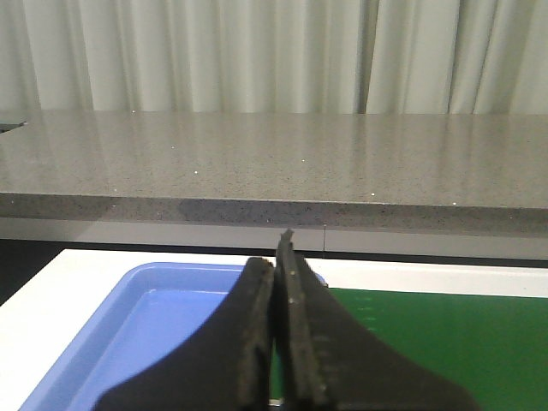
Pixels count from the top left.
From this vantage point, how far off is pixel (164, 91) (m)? ~1.173m
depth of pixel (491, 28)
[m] ~1.023m
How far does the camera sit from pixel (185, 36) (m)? ~1.090m
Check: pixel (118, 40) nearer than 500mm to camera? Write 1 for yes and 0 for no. 0
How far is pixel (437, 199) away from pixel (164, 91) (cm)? ~83.8cm
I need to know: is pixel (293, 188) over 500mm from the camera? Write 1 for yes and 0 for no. 1
